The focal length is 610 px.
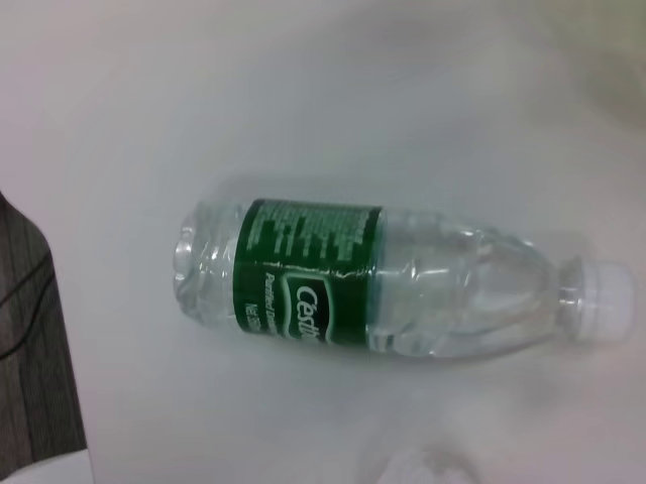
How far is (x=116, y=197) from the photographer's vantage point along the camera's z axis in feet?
1.087

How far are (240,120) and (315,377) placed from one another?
0.148 metres

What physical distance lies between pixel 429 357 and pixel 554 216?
0.089 metres

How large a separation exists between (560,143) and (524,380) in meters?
0.117

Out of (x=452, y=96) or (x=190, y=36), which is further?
(x=190, y=36)

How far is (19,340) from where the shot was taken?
3.853ft

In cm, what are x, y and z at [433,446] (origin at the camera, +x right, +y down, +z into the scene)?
(4.3, 8.5, 25.7)

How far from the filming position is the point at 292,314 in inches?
9.50

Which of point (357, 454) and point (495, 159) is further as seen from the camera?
point (495, 159)

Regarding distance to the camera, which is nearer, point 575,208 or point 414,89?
point 575,208

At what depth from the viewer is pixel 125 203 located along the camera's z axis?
0.329 meters

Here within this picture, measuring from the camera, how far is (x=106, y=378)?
0.294 meters

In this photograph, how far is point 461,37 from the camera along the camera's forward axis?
0.332 meters

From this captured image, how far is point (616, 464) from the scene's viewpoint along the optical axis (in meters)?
0.244

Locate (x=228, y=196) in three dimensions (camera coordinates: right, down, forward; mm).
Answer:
(-53, -25, 319)

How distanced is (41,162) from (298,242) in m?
0.190

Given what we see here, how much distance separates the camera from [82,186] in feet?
1.108

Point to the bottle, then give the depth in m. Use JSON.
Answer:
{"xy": [373, 292], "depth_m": 0.236}
